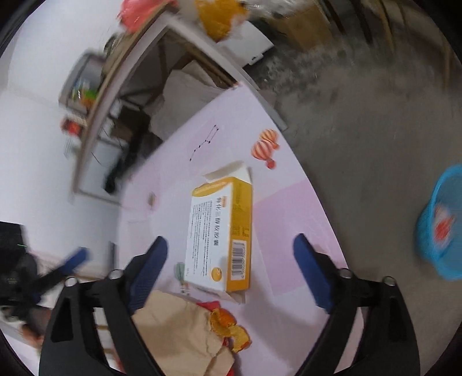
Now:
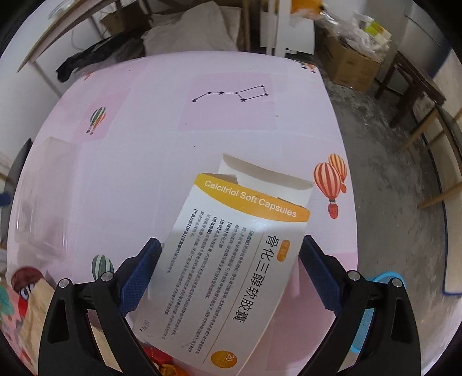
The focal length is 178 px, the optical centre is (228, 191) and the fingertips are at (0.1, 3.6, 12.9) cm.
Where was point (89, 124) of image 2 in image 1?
[149, 205]
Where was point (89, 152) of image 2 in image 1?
[154, 219]
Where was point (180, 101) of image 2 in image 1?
[185, 164]
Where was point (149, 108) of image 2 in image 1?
[174, 178]
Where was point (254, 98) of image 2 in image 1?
[213, 136]
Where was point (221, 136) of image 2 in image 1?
[207, 169]
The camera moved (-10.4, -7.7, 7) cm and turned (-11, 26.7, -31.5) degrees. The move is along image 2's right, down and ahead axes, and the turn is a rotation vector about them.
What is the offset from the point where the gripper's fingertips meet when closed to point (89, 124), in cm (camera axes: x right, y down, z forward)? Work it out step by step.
In image 1: (149, 205)
Lens distortion: too large to triangulate
Depth ≈ 18.9 cm
Right of the camera ≈ -20.7 cm
Down from the camera ≈ -10.0 cm
Offset = (right, down, depth) - fingertips = (-20.7, -10.0, 18.9) - (0.1, 3.6, 12.9) = (-20.8, -13.6, 6.0) cm
Between the fingers? no
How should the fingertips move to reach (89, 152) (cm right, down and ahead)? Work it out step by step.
In image 1: (154, 219)
Lens distortion: too large to triangulate
Depth ≈ 16.8 cm
Right of the camera ≈ -17.6 cm
Down from the camera ≈ -4.9 cm
Offset = (right, down, depth) - fingertips = (-17.6, -4.9, 16.8) - (0.1, 3.6, 12.9) = (-17.7, -8.5, 3.9) cm
Between the fingers? no
